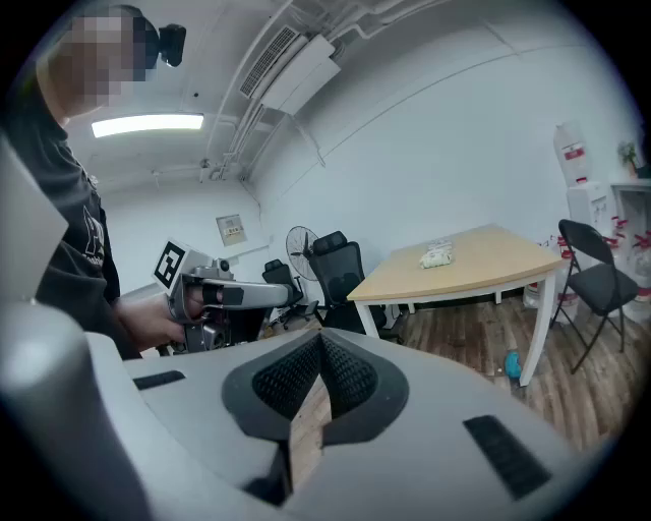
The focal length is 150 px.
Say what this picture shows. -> It shows a gripper camera's view of a room with a wooden table, black chairs and a person holding a gripper device at the left.
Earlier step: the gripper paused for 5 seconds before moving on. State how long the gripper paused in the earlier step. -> The gripper paused for 5 seconds.
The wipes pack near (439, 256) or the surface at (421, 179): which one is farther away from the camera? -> It would be the surface at (421, 179).
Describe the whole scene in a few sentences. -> A wide-angle wrist view shows a white-walled room with a wood-look floor, where a light wooden table with white legs holds a small white package. A person in dark clothing with a blurred face stands at the left, holding a gripper device with a black-and-white marker on it. Black chairs, a fan and large water bottles are also in the room, and the camera's own gripper fills the foreground.
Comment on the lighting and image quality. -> The room is evenly lit, but the image is slightly soft, with fisheye distortion and dark corners.
